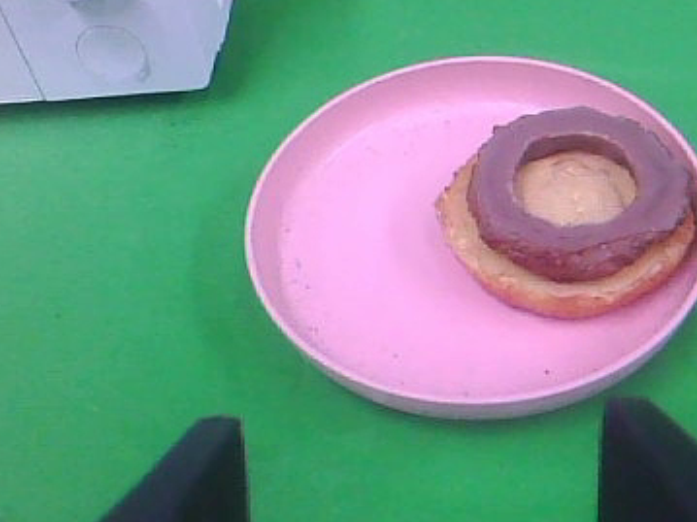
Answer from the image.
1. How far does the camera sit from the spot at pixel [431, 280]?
Maybe 450 millimeters.
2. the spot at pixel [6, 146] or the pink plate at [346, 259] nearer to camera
The pink plate at [346, 259], it seems.
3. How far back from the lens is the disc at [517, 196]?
About 432 millimeters from the camera.
